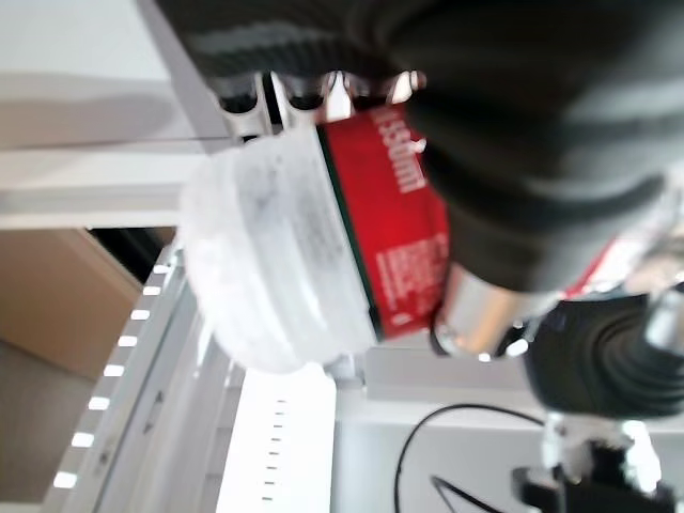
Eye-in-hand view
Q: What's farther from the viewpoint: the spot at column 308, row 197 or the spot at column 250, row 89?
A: The spot at column 250, row 89
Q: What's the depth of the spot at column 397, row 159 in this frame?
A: 88 millimetres
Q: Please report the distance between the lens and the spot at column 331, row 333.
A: 95 millimetres
